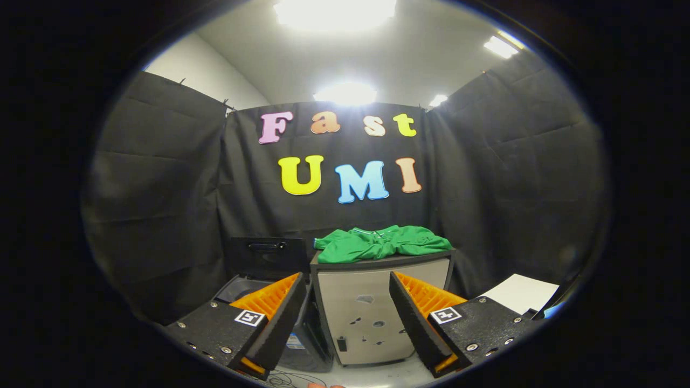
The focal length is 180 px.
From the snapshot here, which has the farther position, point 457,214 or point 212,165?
point 457,214

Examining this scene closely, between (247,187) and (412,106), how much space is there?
67.02 inches

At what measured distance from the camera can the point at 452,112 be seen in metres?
1.203

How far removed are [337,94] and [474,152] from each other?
1591 mm

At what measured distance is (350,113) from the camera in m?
1.331

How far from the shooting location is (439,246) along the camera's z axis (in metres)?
0.394

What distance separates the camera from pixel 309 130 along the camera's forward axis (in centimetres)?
127.4

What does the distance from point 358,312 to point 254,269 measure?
52.8 cm

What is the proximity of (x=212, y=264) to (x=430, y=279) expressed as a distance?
115.9cm

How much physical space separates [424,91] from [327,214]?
2.187m

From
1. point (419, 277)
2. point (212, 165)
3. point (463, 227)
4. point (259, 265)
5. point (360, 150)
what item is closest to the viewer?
point (419, 277)

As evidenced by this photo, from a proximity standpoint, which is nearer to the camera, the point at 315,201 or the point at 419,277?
the point at 419,277

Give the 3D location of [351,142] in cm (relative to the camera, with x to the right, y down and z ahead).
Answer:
(1.7, -52.0, 129.8)

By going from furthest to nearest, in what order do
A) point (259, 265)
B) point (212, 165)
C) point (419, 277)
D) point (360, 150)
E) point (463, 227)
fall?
point (360, 150)
point (463, 227)
point (212, 165)
point (259, 265)
point (419, 277)

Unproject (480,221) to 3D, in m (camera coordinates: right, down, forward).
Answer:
(0.894, 0.161, 0.963)

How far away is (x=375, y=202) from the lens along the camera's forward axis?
49.59 inches

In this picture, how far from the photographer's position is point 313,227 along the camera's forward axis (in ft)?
3.941

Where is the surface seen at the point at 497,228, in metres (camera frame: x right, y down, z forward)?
(0.967, 0.206, 0.835)

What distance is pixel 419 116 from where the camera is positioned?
1.433m

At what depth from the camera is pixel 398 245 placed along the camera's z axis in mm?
409

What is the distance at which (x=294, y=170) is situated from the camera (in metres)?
1.220

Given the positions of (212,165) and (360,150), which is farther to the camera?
(360,150)

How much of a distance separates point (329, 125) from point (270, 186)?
28.33 inches
